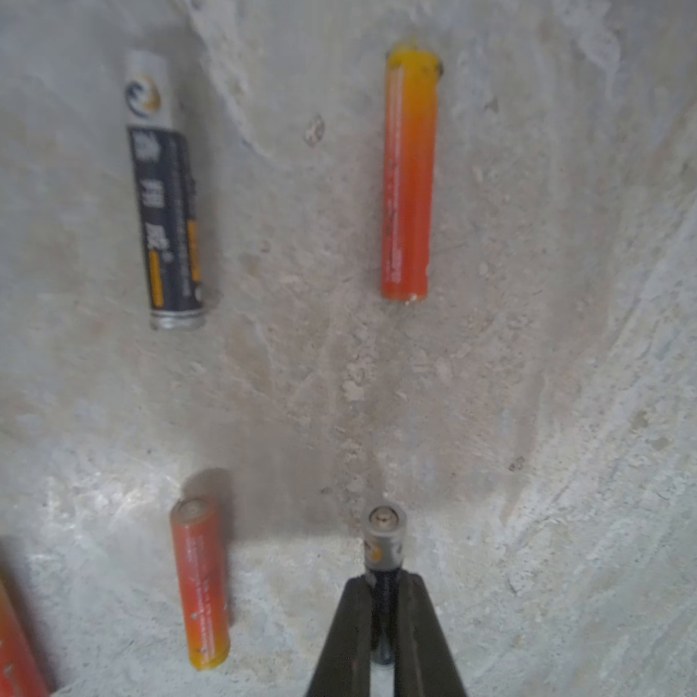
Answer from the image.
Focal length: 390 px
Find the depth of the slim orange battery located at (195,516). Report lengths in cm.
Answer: 9.2cm
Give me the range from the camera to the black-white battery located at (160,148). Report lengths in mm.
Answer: 68mm
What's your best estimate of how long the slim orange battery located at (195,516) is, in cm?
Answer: 4.3cm
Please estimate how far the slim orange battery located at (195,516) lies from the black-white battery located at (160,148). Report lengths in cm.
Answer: 7.2cm
